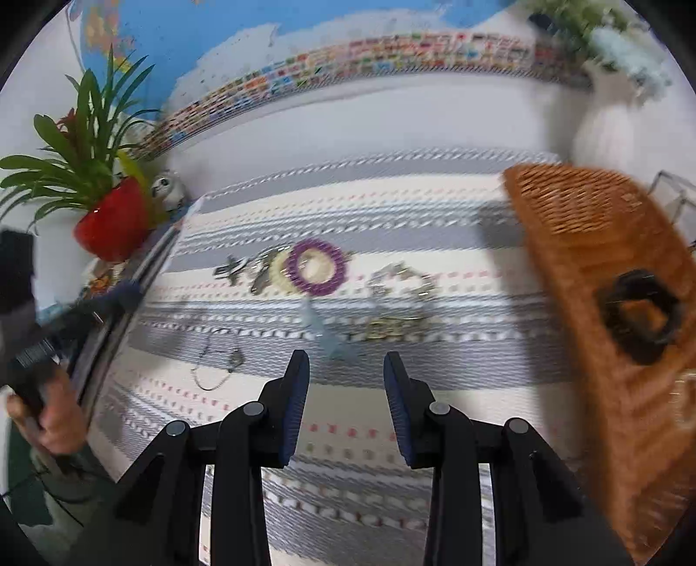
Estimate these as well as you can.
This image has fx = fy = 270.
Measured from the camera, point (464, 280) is 20 cm away.
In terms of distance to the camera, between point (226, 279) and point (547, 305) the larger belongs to point (226, 279).
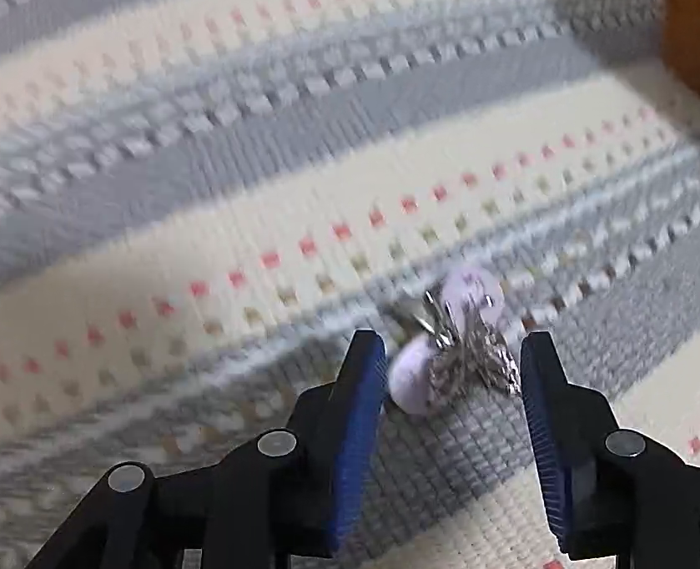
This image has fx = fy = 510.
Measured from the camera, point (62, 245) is 17 cm away.
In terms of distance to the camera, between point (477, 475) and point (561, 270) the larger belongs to point (561, 270).
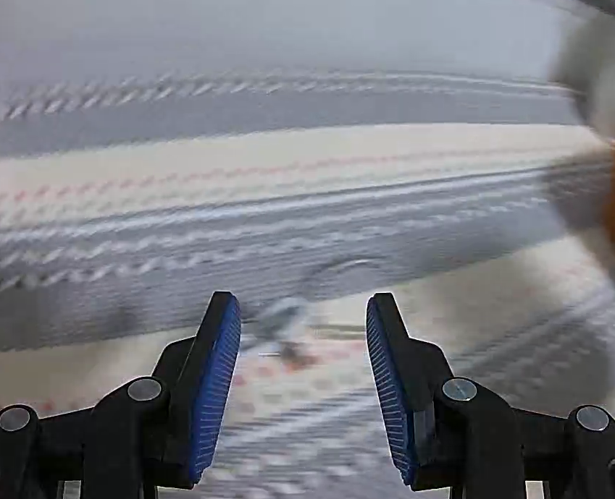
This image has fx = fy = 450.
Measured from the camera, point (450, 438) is 7 cm away.
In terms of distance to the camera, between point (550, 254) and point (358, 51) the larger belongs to point (358, 51).
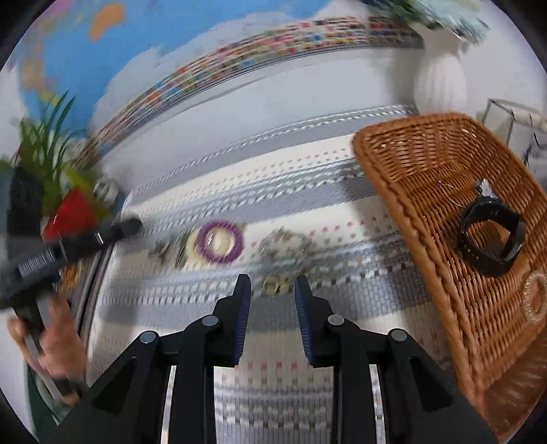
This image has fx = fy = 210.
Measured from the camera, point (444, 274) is 9 cm away.
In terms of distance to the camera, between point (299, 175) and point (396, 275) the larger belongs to point (299, 175).
